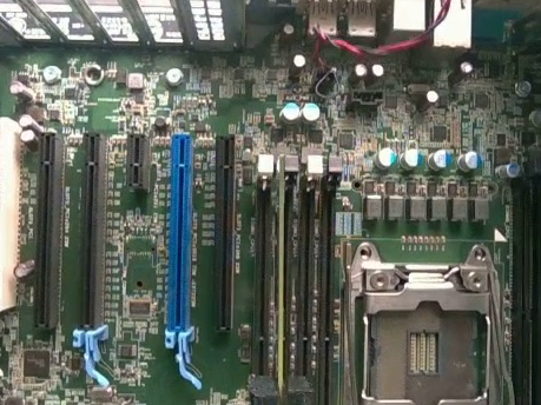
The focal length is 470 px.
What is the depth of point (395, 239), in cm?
22.5
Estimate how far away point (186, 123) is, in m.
0.224
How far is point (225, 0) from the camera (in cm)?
17.5
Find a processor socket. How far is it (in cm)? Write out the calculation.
Pixel: (422, 339)
Opposite edges: (363, 345), (490, 339)
Size in the image = √((490 − 363)² + (345 − 339)²) = 127 px
Actual size ≈ 6.3 cm
Depth = focal length × actual size / size in the image = 470 × 6.3 / 127 = 23.3 cm
